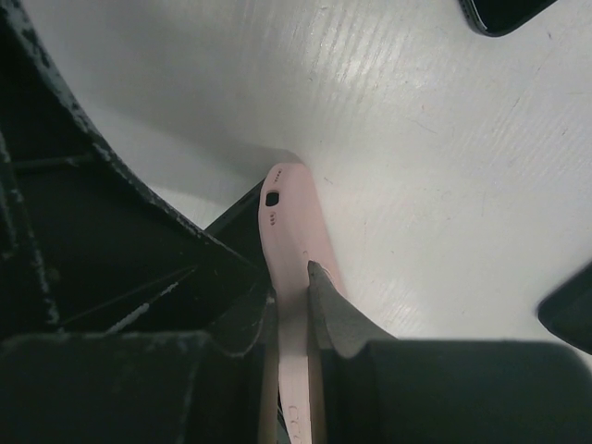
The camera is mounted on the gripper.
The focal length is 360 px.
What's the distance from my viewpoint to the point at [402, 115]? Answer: Roughly 0.162 m.
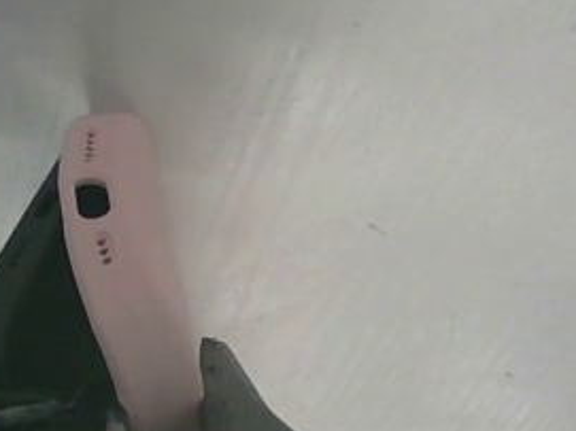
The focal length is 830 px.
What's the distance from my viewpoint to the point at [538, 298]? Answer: Roughly 0.203 m.
